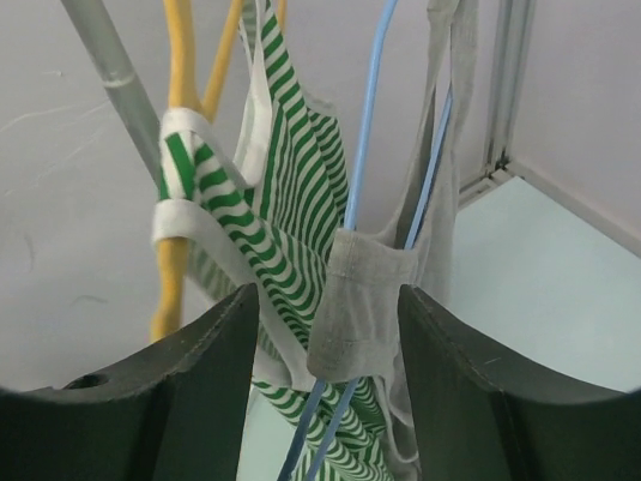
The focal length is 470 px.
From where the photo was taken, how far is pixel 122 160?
44.8 cm

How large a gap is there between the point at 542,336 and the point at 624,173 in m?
0.23

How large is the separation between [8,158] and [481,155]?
63.0 centimetres

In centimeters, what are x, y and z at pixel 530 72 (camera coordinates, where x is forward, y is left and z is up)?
(62.5, -28.5, 22.8)

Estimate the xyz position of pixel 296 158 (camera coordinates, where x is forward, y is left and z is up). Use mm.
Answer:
(298, 15, 52)

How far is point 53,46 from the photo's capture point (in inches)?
14.33

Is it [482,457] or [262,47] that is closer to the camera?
[482,457]

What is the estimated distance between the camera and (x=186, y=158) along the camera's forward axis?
0.509 ft

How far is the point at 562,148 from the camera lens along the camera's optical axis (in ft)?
2.10

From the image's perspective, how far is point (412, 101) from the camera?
596 mm

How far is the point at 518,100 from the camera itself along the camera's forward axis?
667 millimetres

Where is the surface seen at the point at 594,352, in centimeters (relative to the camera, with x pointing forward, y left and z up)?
(50.9, -30.5, -12.4)

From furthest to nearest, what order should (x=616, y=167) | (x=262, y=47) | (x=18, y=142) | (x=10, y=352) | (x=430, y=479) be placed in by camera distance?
(x=616, y=167) → (x=10, y=352) → (x=18, y=142) → (x=262, y=47) → (x=430, y=479)

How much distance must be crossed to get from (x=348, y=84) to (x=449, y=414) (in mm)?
492

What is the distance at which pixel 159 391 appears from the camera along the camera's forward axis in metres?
0.07

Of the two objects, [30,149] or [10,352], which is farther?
[10,352]

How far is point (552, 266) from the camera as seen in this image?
1.933 feet

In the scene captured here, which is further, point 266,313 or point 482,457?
point 266,313

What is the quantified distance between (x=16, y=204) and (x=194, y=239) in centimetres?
35.3

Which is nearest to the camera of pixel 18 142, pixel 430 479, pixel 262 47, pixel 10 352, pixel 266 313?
pixel 430 479

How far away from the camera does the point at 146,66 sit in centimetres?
40.8

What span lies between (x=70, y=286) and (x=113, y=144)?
17.0cm

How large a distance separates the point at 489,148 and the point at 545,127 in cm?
10.1
